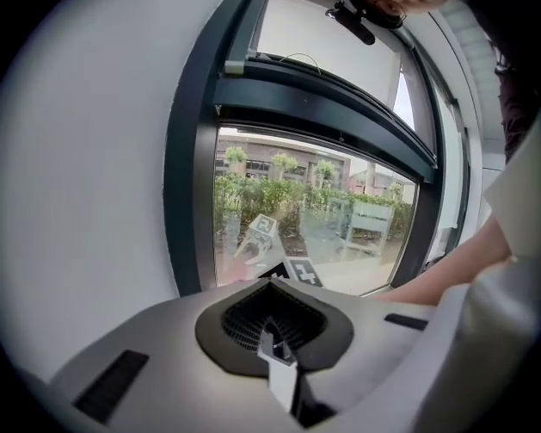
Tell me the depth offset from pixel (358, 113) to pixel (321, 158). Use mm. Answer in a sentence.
The depth gap between pixel (358, 113) and the farther pixel (321, 158) is 123 millimetres.

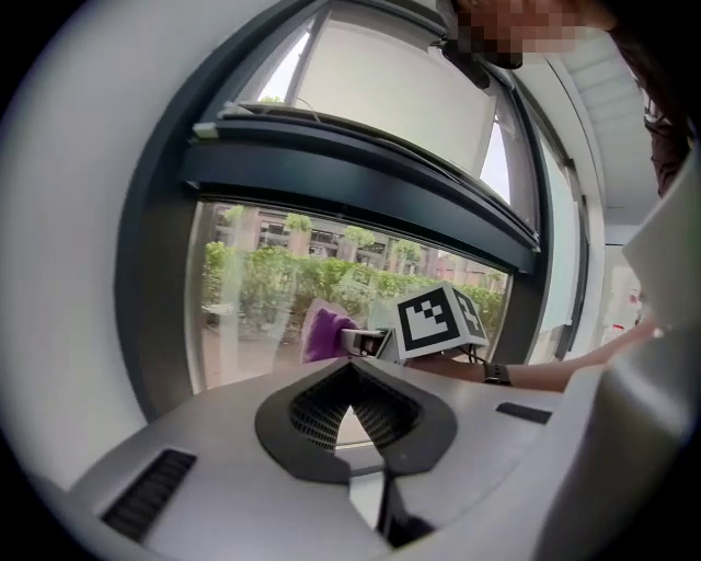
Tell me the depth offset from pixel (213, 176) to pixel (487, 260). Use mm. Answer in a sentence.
The depth gap between pixel (213, 176) and the farther pixel (487, 260) is 206 millimetres.

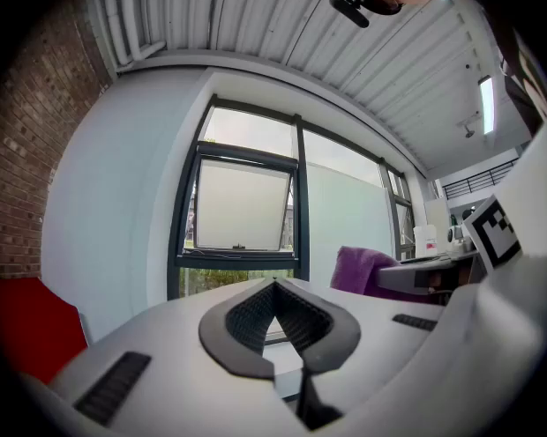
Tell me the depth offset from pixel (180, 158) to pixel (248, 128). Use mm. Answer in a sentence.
The depth gap between pixel (180, 158) and the farther pixel (248, 128) is 445 millimetres.

